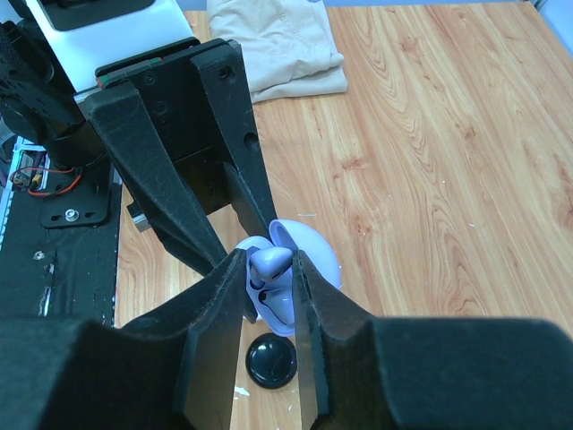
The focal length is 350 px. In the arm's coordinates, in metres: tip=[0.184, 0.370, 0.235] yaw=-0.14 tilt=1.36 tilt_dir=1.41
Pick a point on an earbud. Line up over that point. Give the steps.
Earbud: pixel (269, 263)
Going straight down, the gripper lands at: (256, 337)
Offset right in the image ≈ 0.000 m
Offset up in the image ≈ -0.003 m
Image right, in the arm's axes = (cos(yaw), sin(yaw)) = (cos(-0.14), sin(-0.14)) = (0.990, -0.140)
Image up, in the arm's axes = (-sin(yaw), cos(yaw)) = (0.140, 0.990)
Move = offset right × image right + offset up × image up = 0.000 × (0.990, -0.140) + (-0.003) × (0.140, 0.990) = (0.000, -0.003) m
Goal = tip + move = (0.184, 0.370) + (0.000, -0.003) = (0.184, 0.367) m
Length of the move = √(0.000² + (-0.003)²) = 0.003 m
Lined up to begin with (within 0.02 m)? 0.003 < 0.02, so yes
